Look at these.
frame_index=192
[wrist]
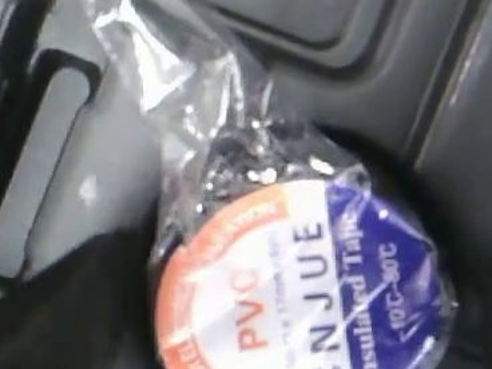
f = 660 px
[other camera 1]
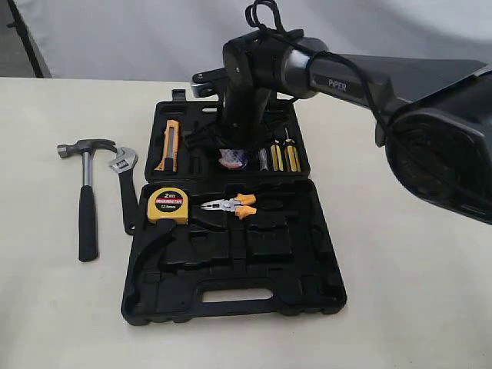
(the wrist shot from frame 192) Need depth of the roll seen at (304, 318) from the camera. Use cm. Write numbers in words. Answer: twelve centimetres
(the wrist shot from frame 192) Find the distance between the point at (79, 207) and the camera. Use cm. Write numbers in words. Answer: thirteen centimetres
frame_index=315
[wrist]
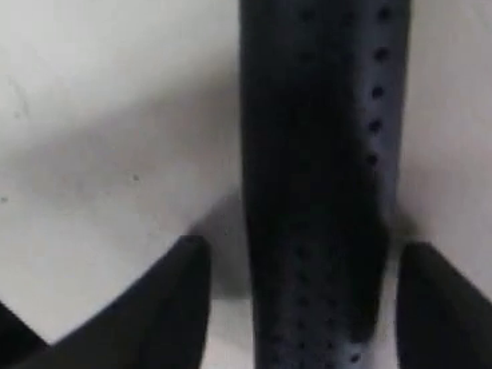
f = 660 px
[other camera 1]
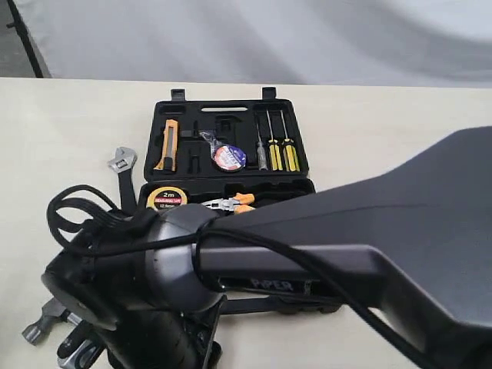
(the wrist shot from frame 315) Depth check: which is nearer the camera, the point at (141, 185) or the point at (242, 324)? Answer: the point at (141, 185)
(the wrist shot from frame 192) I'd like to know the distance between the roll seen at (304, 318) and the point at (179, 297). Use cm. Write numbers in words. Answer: two centimetres
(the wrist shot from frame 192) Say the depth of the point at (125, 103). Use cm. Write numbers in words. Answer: thirteen centimetres
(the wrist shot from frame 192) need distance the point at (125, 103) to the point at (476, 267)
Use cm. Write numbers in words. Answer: eight centimetres
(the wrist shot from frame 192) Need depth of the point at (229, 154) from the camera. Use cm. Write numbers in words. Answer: thirteen centimetres
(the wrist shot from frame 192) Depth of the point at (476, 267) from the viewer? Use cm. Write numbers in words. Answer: thirteen centimetres
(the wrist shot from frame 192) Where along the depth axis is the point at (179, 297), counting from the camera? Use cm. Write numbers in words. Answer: twelve centimetres
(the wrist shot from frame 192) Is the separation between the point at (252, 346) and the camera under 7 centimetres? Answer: no
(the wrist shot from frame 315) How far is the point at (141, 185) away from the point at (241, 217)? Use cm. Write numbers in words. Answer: two centimetres
